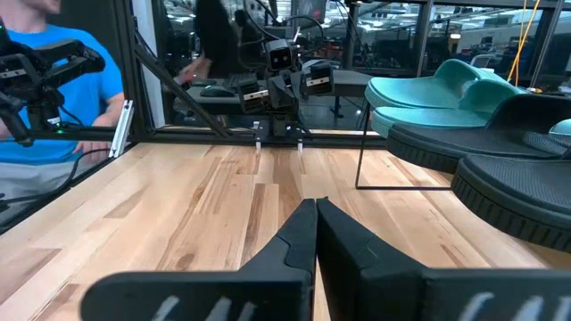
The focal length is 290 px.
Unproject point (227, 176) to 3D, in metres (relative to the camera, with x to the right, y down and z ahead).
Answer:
(-0.127, 0.029, 0.577)

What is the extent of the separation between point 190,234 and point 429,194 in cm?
42.2

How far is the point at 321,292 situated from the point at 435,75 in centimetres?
38.6

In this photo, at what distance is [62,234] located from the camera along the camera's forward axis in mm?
379

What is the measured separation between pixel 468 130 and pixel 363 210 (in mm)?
231

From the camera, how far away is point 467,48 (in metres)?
3.732

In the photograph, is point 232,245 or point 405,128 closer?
point 405,128

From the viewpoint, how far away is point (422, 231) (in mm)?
425

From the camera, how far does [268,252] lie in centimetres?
6.5

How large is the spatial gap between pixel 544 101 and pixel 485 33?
14.407 ft

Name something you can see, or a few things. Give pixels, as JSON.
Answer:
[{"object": "black slides", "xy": [522, 174]}, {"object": "blue shirt", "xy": [86, 96]}]

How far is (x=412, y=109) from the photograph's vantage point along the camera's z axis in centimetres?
35.7

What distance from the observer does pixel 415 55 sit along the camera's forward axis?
364.0 centimetres

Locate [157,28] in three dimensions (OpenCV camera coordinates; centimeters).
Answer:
(-33.6, -33.6, 72.3)

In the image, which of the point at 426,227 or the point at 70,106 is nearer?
the point at 426,227

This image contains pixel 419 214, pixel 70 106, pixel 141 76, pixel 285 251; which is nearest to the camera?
pixel 285 251

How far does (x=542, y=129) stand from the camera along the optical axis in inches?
11.13

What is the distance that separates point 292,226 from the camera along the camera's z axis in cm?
8.0
